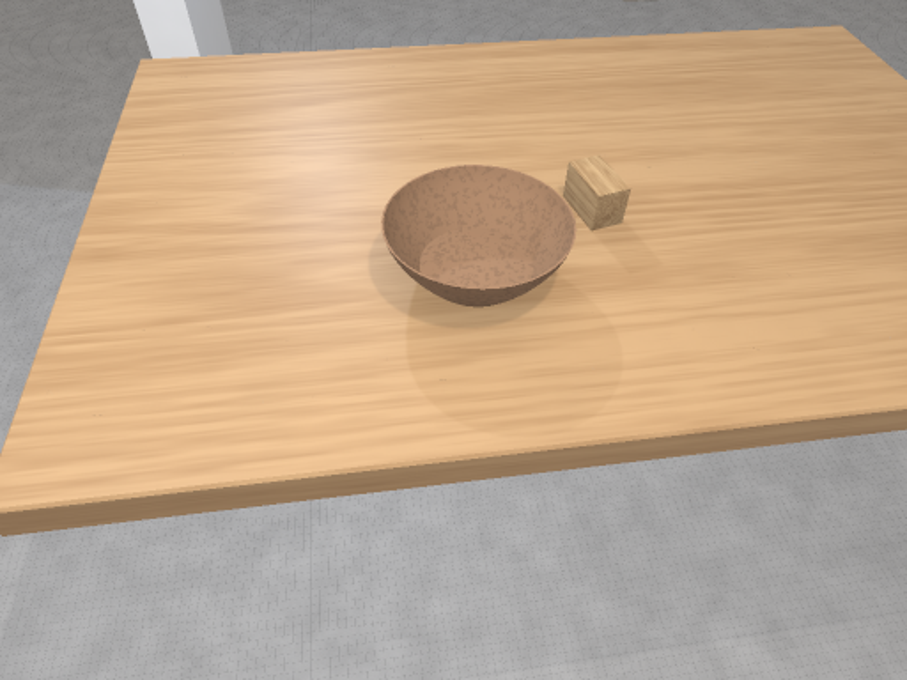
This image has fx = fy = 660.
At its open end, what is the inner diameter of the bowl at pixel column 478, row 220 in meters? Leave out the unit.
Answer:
0.129
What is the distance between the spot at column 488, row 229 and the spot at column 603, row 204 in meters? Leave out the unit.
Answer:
0.088
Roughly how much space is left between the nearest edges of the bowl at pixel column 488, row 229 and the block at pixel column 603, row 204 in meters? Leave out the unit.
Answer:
0.039
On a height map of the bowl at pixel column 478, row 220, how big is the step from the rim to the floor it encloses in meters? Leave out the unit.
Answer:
0.039
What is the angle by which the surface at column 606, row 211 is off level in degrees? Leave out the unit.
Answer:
90
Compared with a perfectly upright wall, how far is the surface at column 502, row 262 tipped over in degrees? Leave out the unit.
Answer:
90
